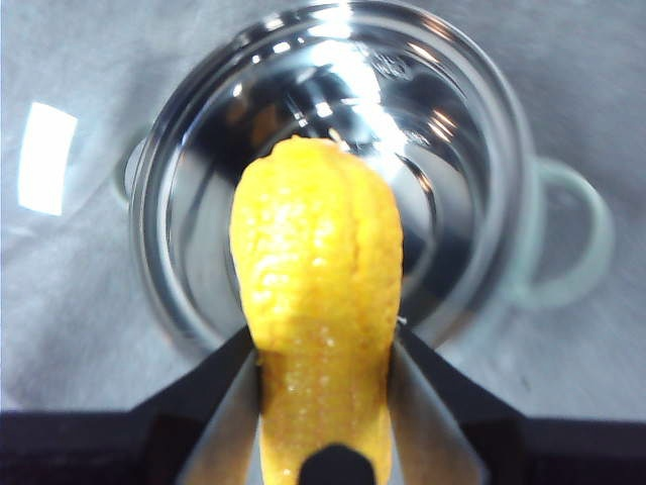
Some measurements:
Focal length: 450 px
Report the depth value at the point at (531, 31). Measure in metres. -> Roughly 0.383 m.
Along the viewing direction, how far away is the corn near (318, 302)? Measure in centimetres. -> Estimated at 9.9 cm.
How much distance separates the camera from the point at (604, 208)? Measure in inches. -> I'd estimate 13.3 in.
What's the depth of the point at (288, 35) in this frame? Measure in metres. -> Estimated at 0.302 m.
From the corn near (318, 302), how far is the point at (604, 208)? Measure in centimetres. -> About 31.5 cm.
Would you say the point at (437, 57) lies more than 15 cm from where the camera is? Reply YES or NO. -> YES.
